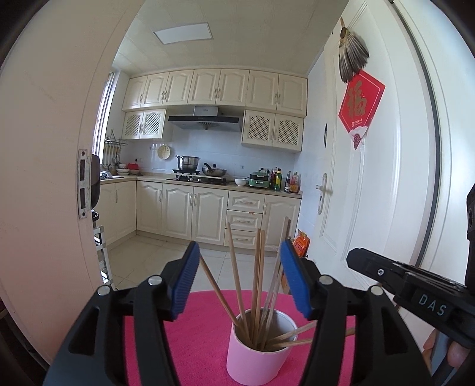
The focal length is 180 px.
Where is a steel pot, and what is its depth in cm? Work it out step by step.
Pixel: (187, 164)
Endpoints: (177, 163), (198, 165)
Apparent size = √((198 − 177)² + (165 − 163)²) = 21 px
Physical size ≈ 26.7 cm
Distance = focal length × physical size ÷ apparent size = 180 × 26.7 ÷ 21 = 228.9 cm
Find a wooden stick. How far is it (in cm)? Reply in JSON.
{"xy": [225, 303], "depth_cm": 18.7}
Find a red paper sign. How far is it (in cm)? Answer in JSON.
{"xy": [363, 94], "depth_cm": 53.8}
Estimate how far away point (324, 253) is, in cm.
89.2
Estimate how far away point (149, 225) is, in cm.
216.9
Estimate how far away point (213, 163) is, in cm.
246.1
